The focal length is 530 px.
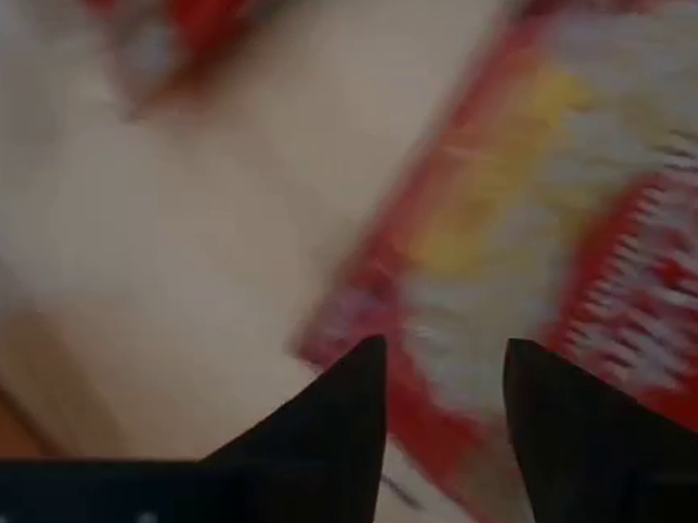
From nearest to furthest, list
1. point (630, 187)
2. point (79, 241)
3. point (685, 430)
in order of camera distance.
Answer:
1. point (685, 430)
2. point (630, 187)
3. point (79, 241)

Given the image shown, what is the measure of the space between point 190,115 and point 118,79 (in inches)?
1.28

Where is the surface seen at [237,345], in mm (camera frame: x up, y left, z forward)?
(-30, 38, 190)

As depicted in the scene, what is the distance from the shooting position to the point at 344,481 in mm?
63

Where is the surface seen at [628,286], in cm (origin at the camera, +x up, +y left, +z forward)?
(-0.6, -7.2, 12.9)

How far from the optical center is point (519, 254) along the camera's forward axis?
14.1 cm

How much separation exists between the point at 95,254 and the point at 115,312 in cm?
2.4

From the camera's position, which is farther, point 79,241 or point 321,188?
point 79,241

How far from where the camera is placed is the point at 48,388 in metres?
0.232

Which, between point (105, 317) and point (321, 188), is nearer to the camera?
point (321, 188)

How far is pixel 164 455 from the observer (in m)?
0.208

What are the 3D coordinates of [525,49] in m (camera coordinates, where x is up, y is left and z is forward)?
(0.058, -0.048, 0.140)

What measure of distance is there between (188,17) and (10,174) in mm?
116

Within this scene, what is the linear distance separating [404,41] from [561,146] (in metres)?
0.057

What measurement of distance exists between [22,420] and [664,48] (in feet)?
0.870

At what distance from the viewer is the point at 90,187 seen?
21.4cm

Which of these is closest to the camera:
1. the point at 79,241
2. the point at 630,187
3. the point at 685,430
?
the point at 685,430

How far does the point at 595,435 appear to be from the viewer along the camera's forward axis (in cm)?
6.3

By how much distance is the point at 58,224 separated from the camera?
0.223 m

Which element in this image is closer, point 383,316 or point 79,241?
point 383,316

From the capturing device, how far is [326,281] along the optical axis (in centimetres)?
17.4

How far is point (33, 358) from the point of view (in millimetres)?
235
